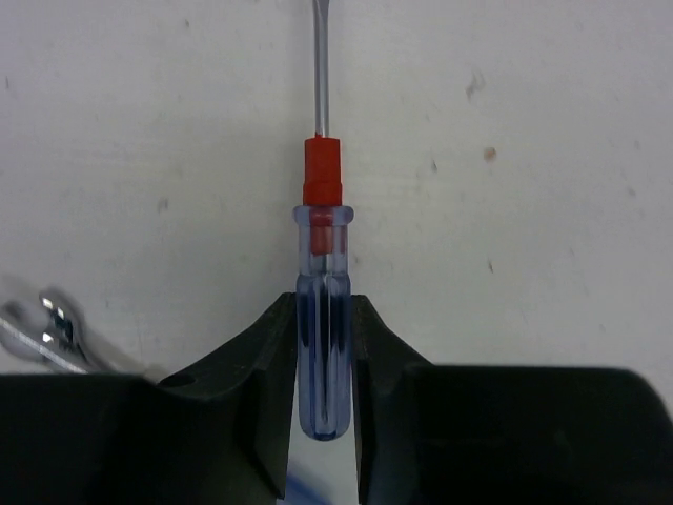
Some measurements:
### From where the camera is, is the spot at pixel 318,407 the more distant one compared to the spot at pixel 239,221?
No

### From where the camera is, is the spot at pixel 634,253 the more distant one compared to the spot at pixel 600,477?
Yes

### From where the camera is, is the spot at pixel 215,52 the more distant one compared to the spot at pixel 657,259?
No

### What's the depth of the spot at pixel 521,133 in this frame (m)? Tell me briefly.
Around 0.179 meters.

### So how far is the spot at pixel 600,477 from the spot at pixel 215,52 (m)? Tell me briefly.
My estimate is 0.163 meters.

### How far is the spot at pixel 634,253 away from the spot at pixel 657,259 (m)? Tell me briefly.
Roughly 0.015 meters in a straight line.

